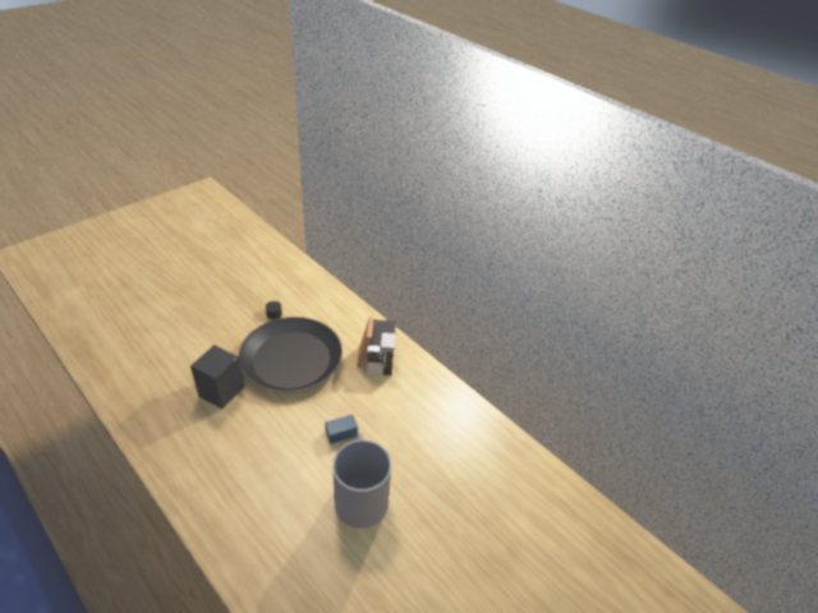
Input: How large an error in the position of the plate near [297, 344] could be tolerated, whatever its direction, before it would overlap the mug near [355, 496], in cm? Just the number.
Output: 16.2
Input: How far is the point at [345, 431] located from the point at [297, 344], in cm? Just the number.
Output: 24.6
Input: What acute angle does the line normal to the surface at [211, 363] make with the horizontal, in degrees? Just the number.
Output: 90
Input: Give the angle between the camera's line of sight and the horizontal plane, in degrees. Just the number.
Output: 43
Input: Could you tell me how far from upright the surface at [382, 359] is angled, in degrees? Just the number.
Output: 0
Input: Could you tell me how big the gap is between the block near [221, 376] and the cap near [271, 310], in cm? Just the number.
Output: 16.6
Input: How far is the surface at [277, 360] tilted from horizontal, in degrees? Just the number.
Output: 0
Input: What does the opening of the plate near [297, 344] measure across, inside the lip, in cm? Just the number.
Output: 18.8
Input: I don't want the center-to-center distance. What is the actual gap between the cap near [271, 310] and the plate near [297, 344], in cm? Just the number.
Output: 2.0
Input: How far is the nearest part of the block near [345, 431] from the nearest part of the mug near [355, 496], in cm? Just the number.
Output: 4.7
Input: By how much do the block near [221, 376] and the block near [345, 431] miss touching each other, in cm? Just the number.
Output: 17.8
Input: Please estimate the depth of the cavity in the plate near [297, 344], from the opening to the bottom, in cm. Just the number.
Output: 1.9
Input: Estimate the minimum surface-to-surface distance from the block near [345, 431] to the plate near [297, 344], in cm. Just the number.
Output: 8.2
